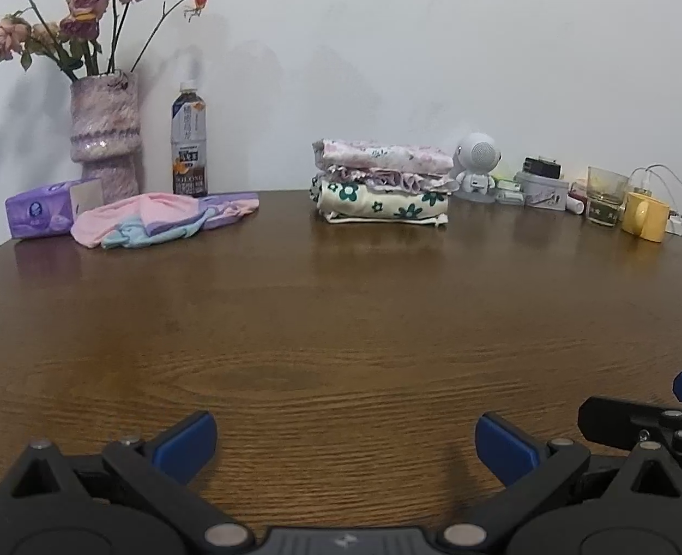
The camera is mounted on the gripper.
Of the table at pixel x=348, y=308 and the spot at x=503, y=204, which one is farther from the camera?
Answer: spot at x=503, y=204
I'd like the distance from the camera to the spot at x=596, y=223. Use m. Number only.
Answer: 0.677
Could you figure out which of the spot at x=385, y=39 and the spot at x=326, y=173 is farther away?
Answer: spot at x=385, y=39
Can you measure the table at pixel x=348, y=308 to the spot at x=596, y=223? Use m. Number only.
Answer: 0.637
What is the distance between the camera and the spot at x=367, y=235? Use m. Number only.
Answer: 0.476
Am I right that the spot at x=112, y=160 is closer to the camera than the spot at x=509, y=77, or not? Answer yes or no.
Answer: Yes.
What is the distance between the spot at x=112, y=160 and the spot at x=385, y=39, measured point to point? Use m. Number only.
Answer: 0.541
